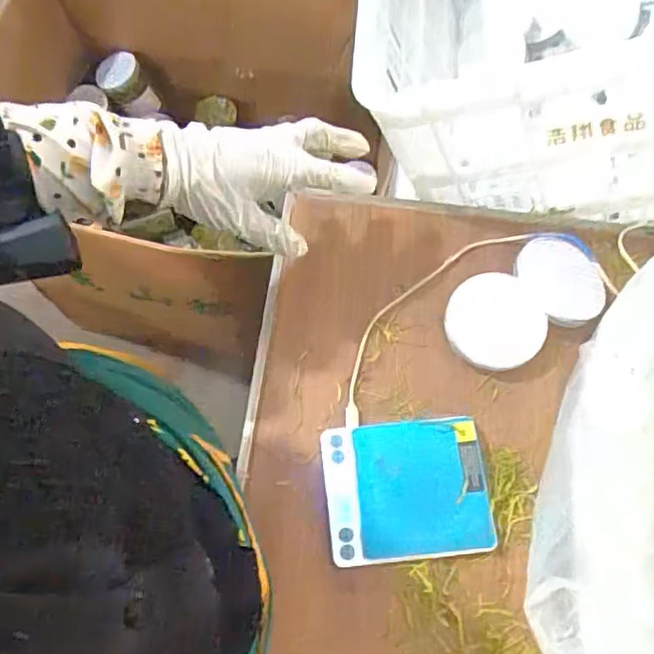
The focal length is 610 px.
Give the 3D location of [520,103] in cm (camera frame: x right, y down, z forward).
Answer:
(14.8, -17.0, 46.9)

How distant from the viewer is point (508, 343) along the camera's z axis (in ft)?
1.735

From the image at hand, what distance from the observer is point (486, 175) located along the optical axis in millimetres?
561

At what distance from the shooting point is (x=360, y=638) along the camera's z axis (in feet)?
1.491

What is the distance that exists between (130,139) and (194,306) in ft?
2.142

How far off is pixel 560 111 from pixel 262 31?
0.786 metres

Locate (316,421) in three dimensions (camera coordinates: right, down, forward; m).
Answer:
(-0.009, 0.079, 0.511)

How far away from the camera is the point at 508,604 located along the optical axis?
46.5 centimetres

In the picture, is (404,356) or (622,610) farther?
(404,356)

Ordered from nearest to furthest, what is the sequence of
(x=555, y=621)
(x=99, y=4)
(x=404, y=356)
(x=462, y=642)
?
1. (x=555, y=621)
2. (x=462, y=642)
3. (x=404, y=356)
4. (x=99, y=4)

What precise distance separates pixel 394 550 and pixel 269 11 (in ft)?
3.055

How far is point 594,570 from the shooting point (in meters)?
0.436

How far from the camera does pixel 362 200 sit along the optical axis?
23.52 inches

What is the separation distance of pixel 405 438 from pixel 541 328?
0.509 ft

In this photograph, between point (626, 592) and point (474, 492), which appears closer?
point (626, 592)

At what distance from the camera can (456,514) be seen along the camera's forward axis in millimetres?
474

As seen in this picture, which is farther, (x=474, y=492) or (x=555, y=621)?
(x=474, y=492)

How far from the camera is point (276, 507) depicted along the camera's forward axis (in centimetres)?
49.1

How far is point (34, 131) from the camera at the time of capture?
0.368 m

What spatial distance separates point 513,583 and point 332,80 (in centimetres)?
95.7

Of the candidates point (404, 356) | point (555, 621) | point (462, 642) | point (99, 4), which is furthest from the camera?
point (99, 4)

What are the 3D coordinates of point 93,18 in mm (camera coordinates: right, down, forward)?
(-466, -616, 1227)

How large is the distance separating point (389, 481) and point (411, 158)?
0.283 m
